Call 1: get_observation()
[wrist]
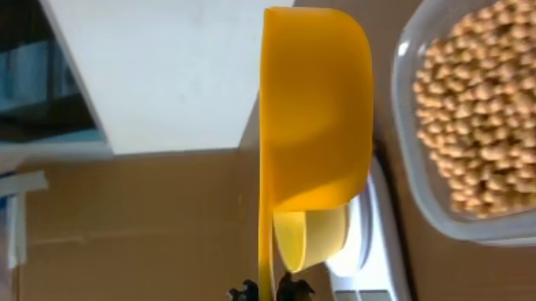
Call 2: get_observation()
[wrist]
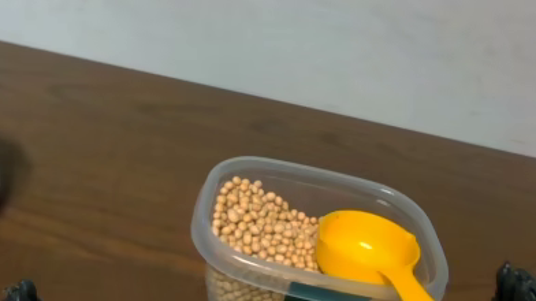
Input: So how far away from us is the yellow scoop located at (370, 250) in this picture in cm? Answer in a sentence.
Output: The camera is 28.7 cm from the yellow scoop located at (370, 250).
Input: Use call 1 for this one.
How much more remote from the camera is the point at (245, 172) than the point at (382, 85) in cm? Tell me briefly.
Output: 77.4 cm.
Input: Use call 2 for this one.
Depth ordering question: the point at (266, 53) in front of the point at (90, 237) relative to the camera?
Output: Nope.
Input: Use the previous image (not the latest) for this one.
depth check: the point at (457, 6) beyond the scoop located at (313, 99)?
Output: Yep.
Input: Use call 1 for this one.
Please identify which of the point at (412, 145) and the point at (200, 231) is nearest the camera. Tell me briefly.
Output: the point at (412, 145)
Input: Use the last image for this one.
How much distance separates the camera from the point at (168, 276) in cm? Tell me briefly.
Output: Around 30.9 cm.
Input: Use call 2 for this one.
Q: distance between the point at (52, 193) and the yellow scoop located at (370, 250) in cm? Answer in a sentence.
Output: I get 25.4 cm.
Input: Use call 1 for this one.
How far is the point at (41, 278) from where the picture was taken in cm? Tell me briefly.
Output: Approximately 110.5 cm.
